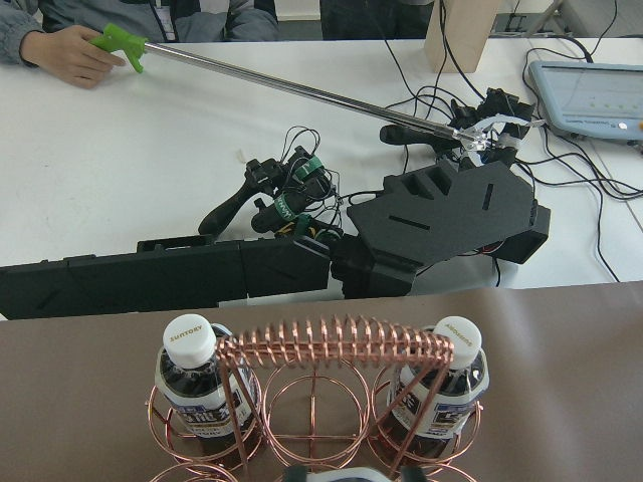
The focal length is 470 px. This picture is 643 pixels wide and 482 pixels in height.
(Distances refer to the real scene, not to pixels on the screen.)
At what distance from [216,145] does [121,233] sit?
0.233 meters

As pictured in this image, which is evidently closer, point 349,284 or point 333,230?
point 349,284

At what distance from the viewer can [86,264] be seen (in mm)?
500

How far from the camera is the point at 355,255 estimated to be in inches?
23.42

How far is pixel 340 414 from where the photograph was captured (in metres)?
0.474

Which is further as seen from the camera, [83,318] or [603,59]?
[603,59]

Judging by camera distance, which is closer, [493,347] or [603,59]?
[493,347]

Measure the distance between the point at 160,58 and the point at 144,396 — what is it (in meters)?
0.747

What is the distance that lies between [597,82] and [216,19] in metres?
0.854

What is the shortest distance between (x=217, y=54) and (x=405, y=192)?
589mm

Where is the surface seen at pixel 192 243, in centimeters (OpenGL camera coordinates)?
(-17.3, 0.0, -62.3)

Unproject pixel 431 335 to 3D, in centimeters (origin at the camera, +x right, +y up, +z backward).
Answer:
(4.3, -3.6, -18.3)

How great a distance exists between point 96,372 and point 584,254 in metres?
0.700

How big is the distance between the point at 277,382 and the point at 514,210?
368 millimetres

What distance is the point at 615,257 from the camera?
731 mm

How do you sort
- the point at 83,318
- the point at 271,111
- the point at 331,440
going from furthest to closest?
the point at 271,111 > the point at 83,318 > the point at 331,440

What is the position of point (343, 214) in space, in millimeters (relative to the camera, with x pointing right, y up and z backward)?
(34, 47, -743)

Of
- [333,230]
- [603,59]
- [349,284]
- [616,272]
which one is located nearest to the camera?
[349,284]

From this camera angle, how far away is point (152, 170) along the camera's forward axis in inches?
31.10

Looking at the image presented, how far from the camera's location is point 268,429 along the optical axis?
35.4cm

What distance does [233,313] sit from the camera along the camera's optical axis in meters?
0.534

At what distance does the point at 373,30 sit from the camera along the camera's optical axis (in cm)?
127.3

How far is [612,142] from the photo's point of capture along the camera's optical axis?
0.885 m
